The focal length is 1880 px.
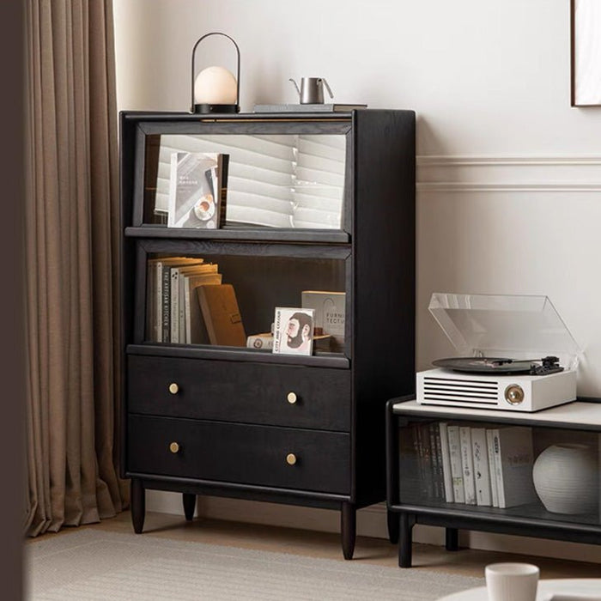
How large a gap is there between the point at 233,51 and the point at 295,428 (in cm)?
159

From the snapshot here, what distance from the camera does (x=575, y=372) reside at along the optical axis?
5587 mm

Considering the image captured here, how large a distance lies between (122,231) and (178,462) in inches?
31.2

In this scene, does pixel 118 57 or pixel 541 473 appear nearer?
pixel 541 473

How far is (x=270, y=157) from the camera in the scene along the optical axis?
5872mm

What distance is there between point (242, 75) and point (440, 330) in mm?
1244

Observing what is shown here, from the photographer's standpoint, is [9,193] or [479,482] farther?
[479,482]

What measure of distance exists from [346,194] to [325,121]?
241 mm

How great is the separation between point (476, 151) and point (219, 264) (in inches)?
35.6

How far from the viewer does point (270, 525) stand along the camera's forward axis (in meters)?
6.67

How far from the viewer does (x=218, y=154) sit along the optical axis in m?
6.01

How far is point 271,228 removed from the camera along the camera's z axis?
585 cm

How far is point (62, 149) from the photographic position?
21.4ft

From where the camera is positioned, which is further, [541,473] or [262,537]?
[262,537]

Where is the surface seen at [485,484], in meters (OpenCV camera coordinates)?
(0.53, 0.53, 5.38)

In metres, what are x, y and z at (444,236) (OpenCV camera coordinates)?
(0.47, -0.21, 6.10)

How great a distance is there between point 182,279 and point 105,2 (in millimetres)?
1231

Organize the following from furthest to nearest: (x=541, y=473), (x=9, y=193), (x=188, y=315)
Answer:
(x=188, y=315), (x=541, y=473), (x=9, y=193)

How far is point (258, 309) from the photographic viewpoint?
19.7ft

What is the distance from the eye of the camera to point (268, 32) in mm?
6591

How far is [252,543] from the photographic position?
6.26 metres

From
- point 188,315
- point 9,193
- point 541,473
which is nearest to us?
point 9,193

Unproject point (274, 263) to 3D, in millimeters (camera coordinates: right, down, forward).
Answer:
(-83, -118, 5934)
